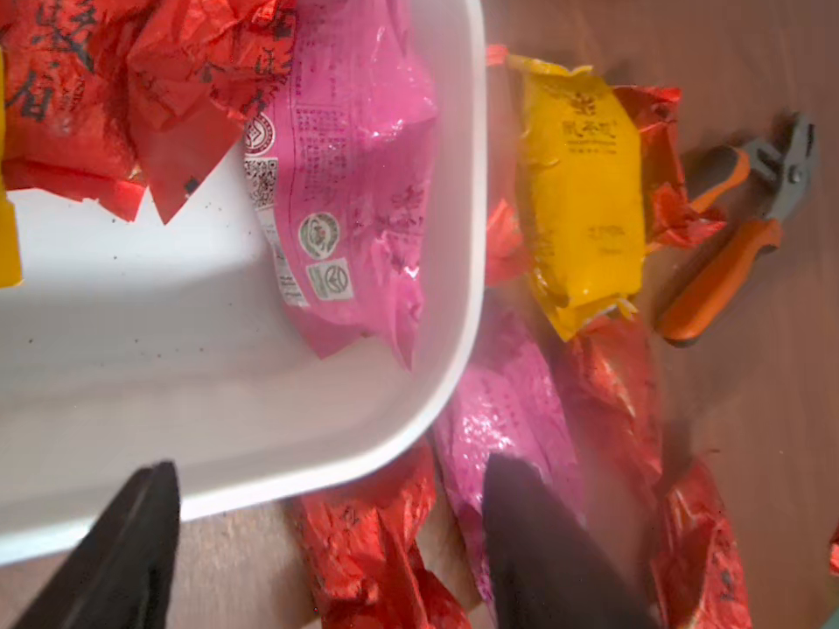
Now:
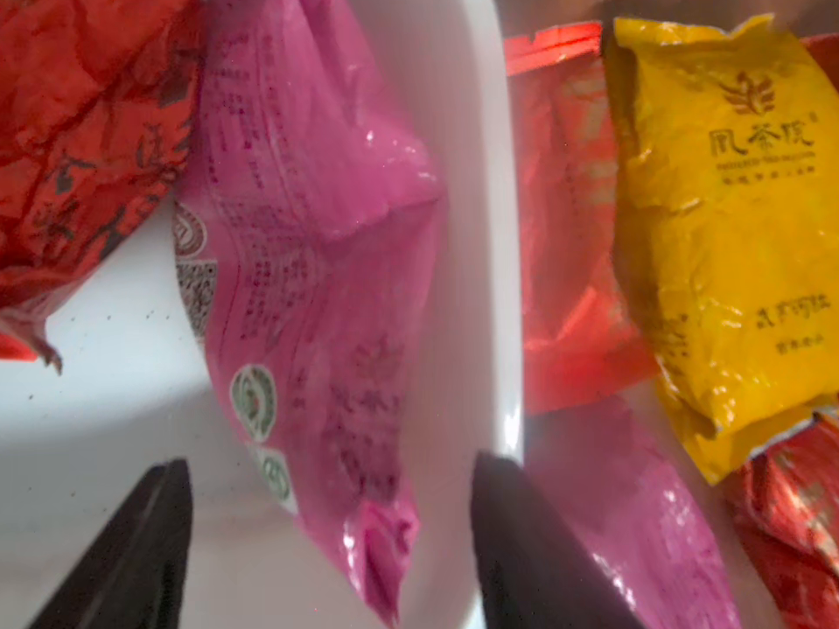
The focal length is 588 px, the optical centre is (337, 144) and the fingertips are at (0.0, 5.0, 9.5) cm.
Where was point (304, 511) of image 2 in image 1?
[358, 292]
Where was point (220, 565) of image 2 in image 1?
[249, 393]
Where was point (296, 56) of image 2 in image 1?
[377, 12]
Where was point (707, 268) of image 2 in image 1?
[562, 201]
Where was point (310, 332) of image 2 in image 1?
[358, 189]
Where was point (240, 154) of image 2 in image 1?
[324, 73]
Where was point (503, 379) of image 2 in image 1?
[475, 215]
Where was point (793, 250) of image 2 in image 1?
[605, 197]
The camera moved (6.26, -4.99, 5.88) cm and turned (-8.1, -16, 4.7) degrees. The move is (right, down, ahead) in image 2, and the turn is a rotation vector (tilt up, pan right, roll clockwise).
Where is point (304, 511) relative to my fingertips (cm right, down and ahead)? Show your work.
In image 1: (358, 292)
Lens distortion: small
Corrected for the turn = (358, 292) rotated by (8.1, 16, -4.7) degrees = (535, 202)
Parallax in y = 202 − 511 = -309 px
Pixels from centre = 202 − 144 = 58 px
Depth = (focal length × move down − pixels from centre × move ahead) / parallax = (588 × (-4.99) − 58 × 5.88) / (-309) = (-2934.12 − 341.04) / (-309) = -3275.16 / (-309) = 10.6 cm
Right of the camera ≈ -0.6 cm
Down from the camera ≈ 6.2 cm
From the fingertips = (right, down, depth) − fingertips = (-0.6, 6.2, 10.6) − (0.0, 5.0, 9.5) = (-0.6, 1.2, 1.1) cm
Would the fingertips close on that exact spot? maybe
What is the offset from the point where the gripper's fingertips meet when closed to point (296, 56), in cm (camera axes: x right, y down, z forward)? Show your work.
In image 1: (377, 12)
Lens distortion: small
Corrected for the turn = (377, 12) rotated by (8.1, 16, -4.7) degrees = (540, -101)
Parallax in x = 540 − 296 = 244 px
Pixels from centre = 540 − 337 = 203 px
Depth = (focal length × move right − pixels from centre × move ahead) / parallax = (588 × 6.26 − 203 × 5.88) / 244 = (3680.88 − 1193.64) / 244 = 2487.24 / 244 = 10.2 cm
Right of the camera = (x − centre x) × depth / focal length = (296 − 337) × 10.2 / 588 = -0.7 cm
Down from the camera = (y − centre y) × depth / focal length = (56 − 144) × 10.2 / 588 = -1.5 cm
From the fingertips = (right, down, depth) − fingertips = (-0.7, -1.5, 10.2) − (0.0, 5.0, 9.5) = (-0.7, -6.5, 0.7) cm
Would the fingertips close on that exact spot? no
